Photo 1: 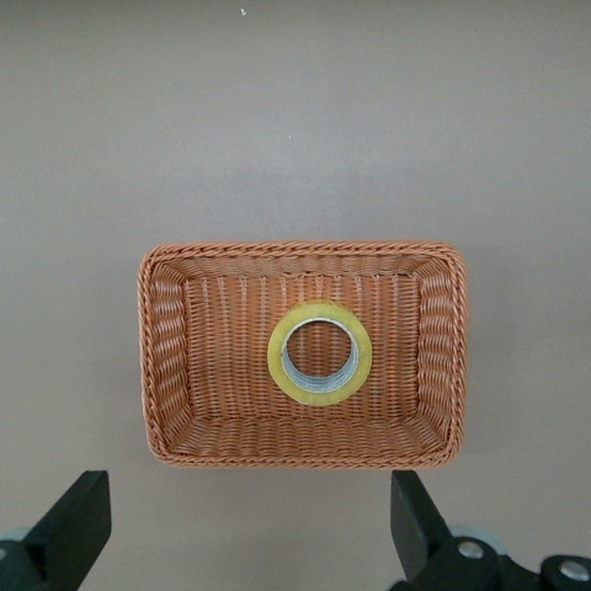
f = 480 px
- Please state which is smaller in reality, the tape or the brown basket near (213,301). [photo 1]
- the tape
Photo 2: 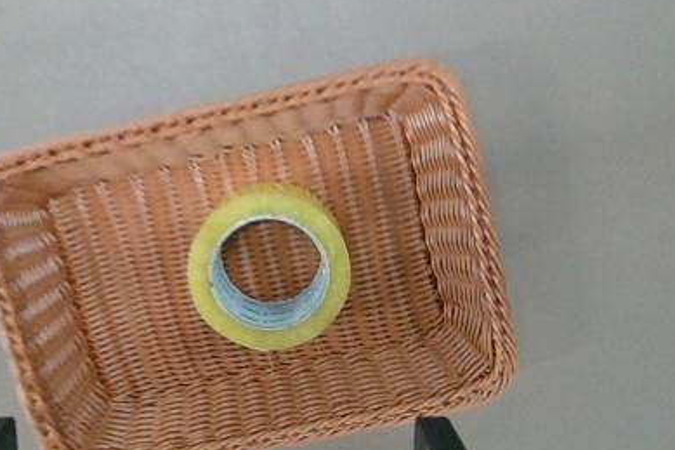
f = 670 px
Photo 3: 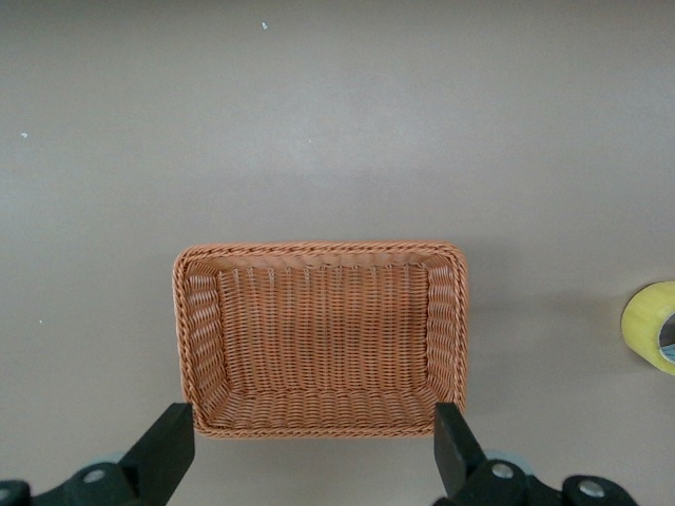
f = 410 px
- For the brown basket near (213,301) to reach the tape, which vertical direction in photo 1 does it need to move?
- down
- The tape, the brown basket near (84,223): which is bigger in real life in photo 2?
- the brown basket
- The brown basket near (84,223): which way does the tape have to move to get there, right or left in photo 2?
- left
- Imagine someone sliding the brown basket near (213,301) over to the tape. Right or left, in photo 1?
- right
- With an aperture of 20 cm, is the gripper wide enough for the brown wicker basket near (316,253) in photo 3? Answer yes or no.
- no
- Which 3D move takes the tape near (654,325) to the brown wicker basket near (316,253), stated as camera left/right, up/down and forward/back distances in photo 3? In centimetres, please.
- left 40.7 cm / up 8.7 cm / back 2.0 cm
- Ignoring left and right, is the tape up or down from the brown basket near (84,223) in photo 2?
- down
